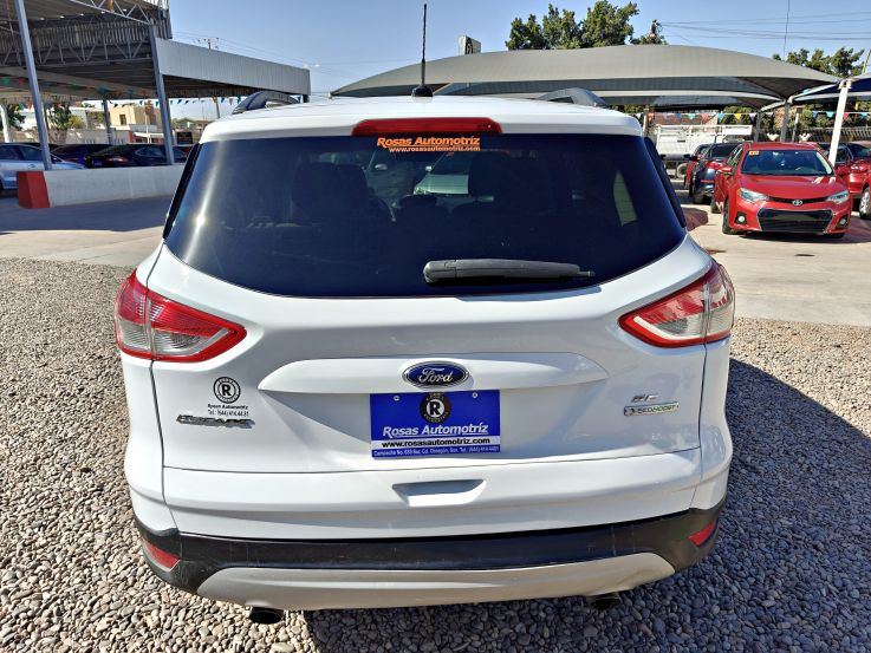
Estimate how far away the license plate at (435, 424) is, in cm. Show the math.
Edges: (370, 426), (500, 422)
Real size ~ 30.6 cm
Size in the image = sqrt((500 - 370)**2 + (426 - 422)**2) = 130 px
Focal length ~ 580 px
Depth = focal length * real size / size in the image = 580 * 30.6 / 130 = 136.5 cm
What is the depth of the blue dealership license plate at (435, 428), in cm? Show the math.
Edges: (370, 426), (500, 422)
Real size ~ 30.7 cm
Size in the image = sqrt((500 - 370)**2 + (426 - 422)**2) = 130 px
Depth = focal length * real size / size in the image = 580 * 30.7 / 130 = 137.0 cm
